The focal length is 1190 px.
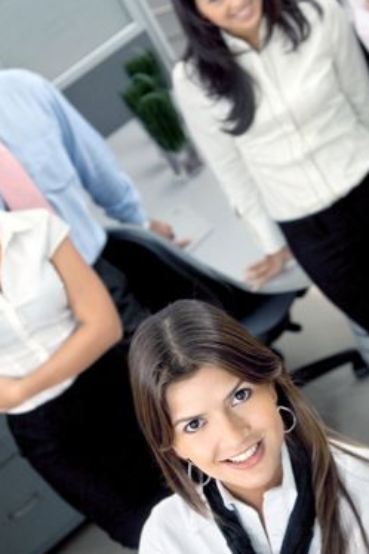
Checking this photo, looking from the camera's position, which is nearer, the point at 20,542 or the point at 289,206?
the point at 289,206

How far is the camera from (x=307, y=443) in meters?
1.47

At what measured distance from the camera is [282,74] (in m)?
2.23

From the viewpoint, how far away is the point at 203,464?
4.71 feet

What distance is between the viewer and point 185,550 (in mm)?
1556

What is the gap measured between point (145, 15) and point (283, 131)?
5.40ft

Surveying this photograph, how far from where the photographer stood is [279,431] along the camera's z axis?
4.77 ft

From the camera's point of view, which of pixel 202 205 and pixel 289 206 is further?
pixel 202 205

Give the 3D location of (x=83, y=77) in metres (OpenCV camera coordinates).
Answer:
(-0.32, -0.63, 3.73)

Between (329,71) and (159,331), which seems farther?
(329,71)

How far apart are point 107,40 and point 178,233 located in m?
0.94

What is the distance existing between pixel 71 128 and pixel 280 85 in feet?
2.58

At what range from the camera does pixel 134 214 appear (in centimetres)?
298

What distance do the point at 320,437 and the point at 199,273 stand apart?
125 cm

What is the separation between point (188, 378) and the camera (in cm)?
140

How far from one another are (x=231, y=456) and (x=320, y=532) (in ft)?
0.51

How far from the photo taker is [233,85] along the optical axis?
2229 millimetres

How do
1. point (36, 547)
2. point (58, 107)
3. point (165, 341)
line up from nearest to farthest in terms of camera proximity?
1. point (165, 341)
2. point (58, 107)
3. point (36, 547)

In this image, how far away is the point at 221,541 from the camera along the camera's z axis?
1536 millimetres

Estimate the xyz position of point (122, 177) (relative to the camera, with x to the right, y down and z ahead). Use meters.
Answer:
(-0.15, -0.25, 2.96)

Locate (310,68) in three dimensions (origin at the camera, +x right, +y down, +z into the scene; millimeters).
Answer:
(237, -392, 2231)

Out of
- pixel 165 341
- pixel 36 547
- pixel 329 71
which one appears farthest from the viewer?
pixel 36 547

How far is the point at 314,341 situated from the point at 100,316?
145 centimetres
